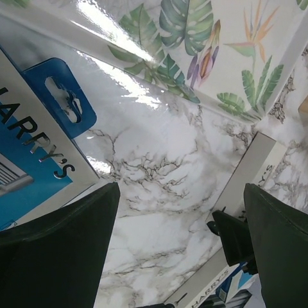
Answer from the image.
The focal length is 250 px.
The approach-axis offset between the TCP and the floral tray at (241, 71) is seventeen centimetres.
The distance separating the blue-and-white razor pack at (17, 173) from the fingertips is ten centimetres.
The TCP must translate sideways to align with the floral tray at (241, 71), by six centimetres to the right.
